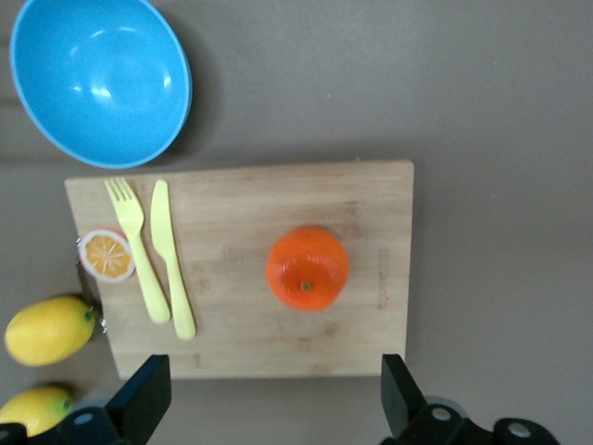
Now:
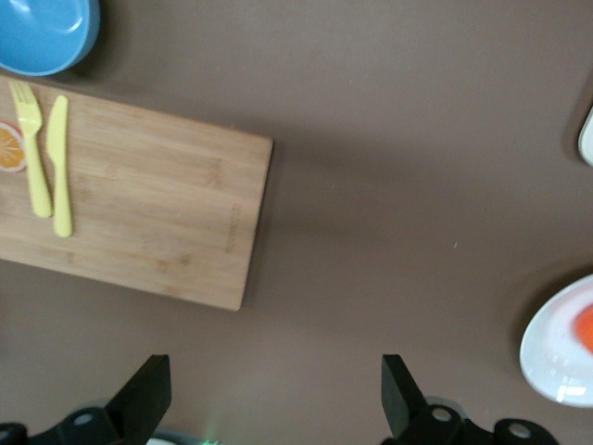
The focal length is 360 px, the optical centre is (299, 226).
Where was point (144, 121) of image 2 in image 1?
[256, 183]
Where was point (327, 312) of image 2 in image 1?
[511, 349]
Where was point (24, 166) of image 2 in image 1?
[133, 270]
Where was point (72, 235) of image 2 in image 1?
[196, 334]
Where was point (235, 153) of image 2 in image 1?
[372, 189]
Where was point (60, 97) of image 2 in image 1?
[159, 182]
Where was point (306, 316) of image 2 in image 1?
[485, 360]
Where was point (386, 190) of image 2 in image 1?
[564, 182]
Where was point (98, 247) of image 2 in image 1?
[227, 340]
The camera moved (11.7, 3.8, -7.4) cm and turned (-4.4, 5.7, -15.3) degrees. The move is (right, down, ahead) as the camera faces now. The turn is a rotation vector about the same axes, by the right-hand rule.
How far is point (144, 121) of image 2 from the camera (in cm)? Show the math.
In image 1: (256, 183)
Lens distortion: small
With the camera's turn undone = (256, 183) rotated by (4.4, -5.7, 15.3) degrees = (236, 139)
Shift in x = 236 - 144 = 92 px
Pixels from centre = 236 - 299 = -63 px
Depth = (focal length * move right - pixels from centre * move ahead) / shift = (360 * 11.7 - (-63) * (-7.4)) / 92 = (4212 - 466.2) / 92 = 3745.8 / 92 = 40.7 cm
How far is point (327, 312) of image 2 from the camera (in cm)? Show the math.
In image 1: (511, 349)
Lens distortion: small
With the camera's turn undone = (511, 349) rotated by (4.4, -5.7, 15.3) degrees = (428, 357)
Shift in x = 428 - 327 = 101 px
Pixels from centre = 428 - 299 = 129 px
Depth = (focal length * move right - pixels from centre * move ahead) / shift = (360 * 11.7 - 129 * (-7.4)) / 101 = (4212 - (-954.6)) / 101 = 5166.6 / 101 = 51.2 cm
